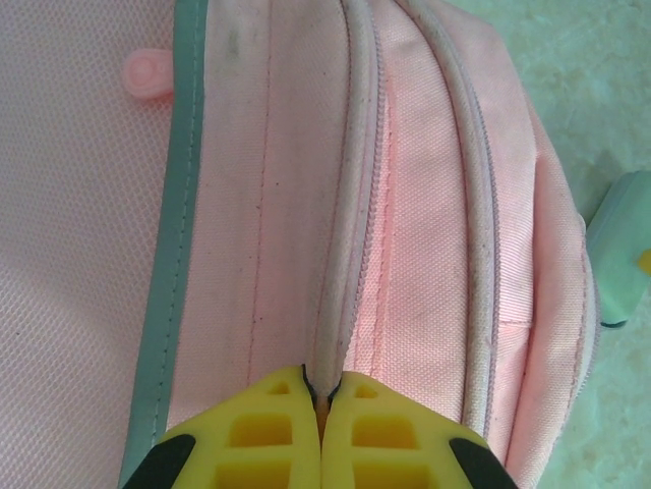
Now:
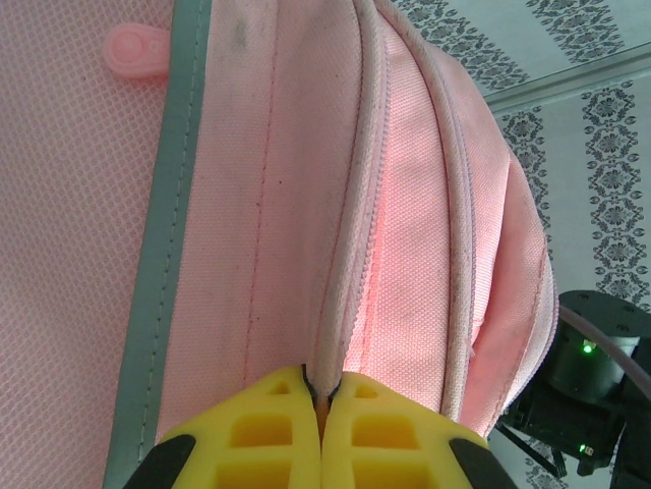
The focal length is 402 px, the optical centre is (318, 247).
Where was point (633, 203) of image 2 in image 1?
out of view
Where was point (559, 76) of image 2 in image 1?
out of view
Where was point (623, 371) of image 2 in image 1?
out of view
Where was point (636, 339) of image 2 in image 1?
out of view
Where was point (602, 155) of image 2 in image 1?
out of view
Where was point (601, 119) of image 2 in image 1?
out of view
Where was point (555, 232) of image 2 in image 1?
out of view
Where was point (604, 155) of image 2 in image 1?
out of view
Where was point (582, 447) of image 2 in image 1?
out of view
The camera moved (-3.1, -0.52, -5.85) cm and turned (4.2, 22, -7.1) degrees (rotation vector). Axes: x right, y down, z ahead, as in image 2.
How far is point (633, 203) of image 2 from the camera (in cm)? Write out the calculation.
In image 1: out of view, so can't triangulate
Depth by eye ≈ 63.1 cm
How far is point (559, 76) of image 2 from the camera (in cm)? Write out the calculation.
In image 1: out of view, so can't triangulate
Depth by eye ≈ 67.7 cm
